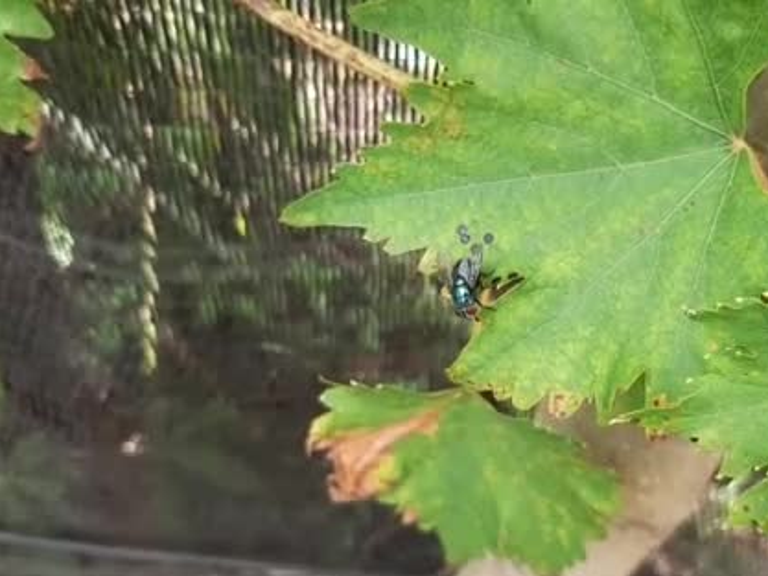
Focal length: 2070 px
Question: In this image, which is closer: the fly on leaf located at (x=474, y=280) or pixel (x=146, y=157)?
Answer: The fly on leaf located at (x=474, y=280).

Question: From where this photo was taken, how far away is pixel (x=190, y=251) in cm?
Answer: 44.1 cm.

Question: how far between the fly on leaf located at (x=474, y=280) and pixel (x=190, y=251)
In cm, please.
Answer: 13.0 cm.

